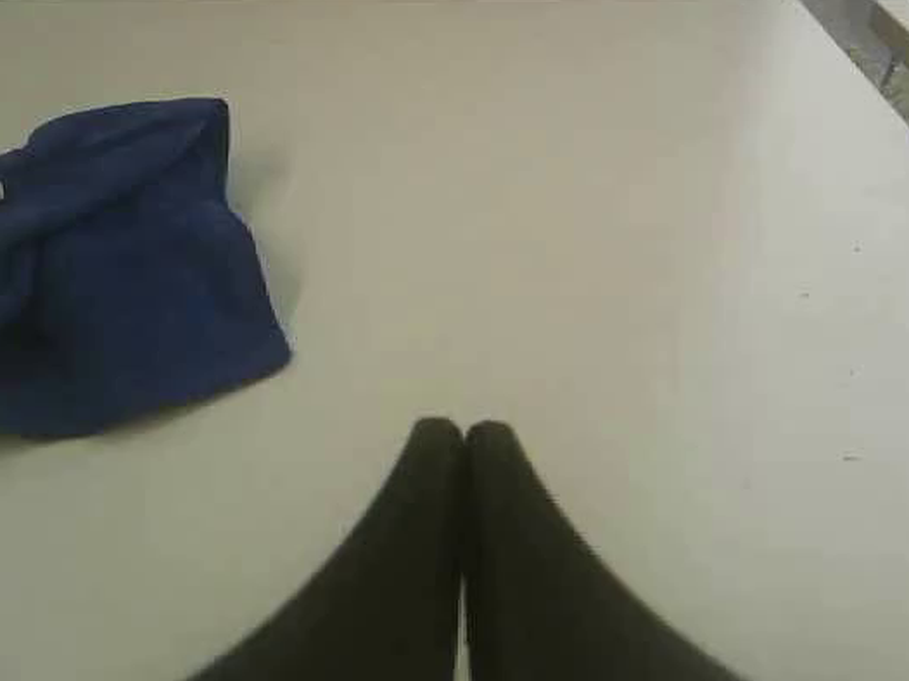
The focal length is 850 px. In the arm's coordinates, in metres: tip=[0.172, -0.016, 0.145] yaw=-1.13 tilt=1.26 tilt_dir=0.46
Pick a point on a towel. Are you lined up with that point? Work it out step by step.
Towel: pixel (73, 270)
Going straight down, the gripper lands: below the picture
Offset right in the picture ≈ -0.164 m
Offset up in the picture ≈ 0.201 m
Picture right, in the arm's axes = (cos(yaw), sin(yaw)) = (cos(-1.13), sin(-1.13)) = (0.427, -0.904)
Picture up, in the arm's axes = (-sin(yaw), cos(yaw)) = (0.904, 0.427)
Move = offset right × picture right + offset up × picture up = -0.164 × (0.427, -0.904) + 0.201 × (0.904, 0.427) = (0.112, 0.234) m
New position = tip + move = (0.172, -0.016) + (0.112, 0.234) = (0.284, 0.218) m
Distance to move = √(0.112² + 0.234²) = 0.259 m
Lined up (within 0.02 m)? 0.259 ≥ 0.02, so no
